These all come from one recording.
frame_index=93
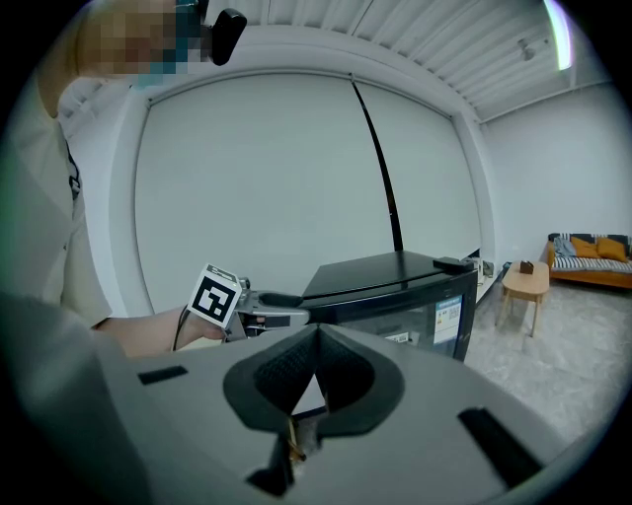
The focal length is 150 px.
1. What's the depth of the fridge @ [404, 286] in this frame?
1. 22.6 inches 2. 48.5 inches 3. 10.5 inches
3. 10.5 inches
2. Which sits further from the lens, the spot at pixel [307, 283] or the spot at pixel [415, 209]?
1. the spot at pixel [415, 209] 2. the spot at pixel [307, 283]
1. the spot at pixel [415, 209]
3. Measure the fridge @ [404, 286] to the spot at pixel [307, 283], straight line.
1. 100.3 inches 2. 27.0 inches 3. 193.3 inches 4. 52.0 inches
2. 27.0 inches
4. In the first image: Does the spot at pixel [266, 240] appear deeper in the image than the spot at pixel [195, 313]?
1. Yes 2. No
1. Yes
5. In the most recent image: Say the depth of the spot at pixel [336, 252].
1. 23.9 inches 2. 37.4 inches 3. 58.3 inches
2. 37.4 inches
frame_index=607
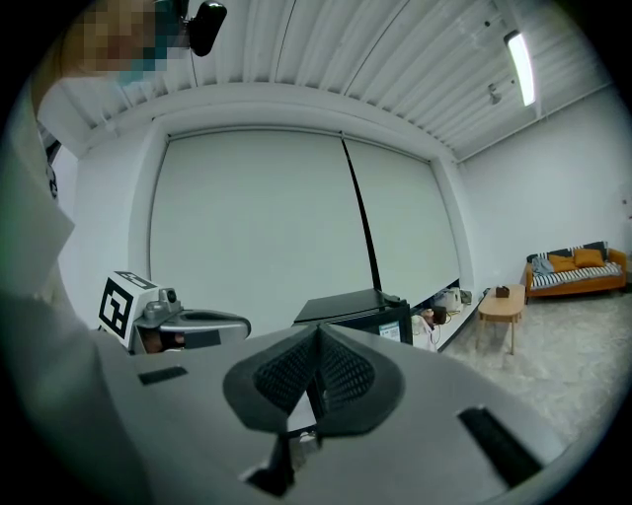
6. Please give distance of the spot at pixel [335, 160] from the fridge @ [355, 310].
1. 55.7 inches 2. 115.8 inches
1. 55.7 inches
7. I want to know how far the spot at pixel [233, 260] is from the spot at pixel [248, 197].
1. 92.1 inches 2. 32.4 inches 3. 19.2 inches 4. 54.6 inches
3. 19.2 inches
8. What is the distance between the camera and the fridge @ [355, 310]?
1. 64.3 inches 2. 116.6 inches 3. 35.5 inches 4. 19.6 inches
4. 19.6 inches
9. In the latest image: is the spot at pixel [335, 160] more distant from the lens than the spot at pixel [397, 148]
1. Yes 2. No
2. No
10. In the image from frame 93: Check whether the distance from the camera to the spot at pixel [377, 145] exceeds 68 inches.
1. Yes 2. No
2. No
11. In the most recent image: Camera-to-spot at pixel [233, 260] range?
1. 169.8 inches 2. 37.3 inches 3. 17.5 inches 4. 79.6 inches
2. 37.3 inches
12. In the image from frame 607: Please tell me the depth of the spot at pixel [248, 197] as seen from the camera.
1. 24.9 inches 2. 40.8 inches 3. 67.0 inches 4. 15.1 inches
2. 40.8 inches
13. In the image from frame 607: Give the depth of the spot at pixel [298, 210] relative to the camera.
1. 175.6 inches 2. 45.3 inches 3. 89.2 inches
2. 45.3 inches
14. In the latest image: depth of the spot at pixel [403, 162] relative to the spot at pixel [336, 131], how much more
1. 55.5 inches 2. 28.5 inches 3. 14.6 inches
3. 14.6 inches
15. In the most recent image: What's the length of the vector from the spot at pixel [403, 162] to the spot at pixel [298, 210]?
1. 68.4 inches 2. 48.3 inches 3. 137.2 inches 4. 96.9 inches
1. 68.4 inches
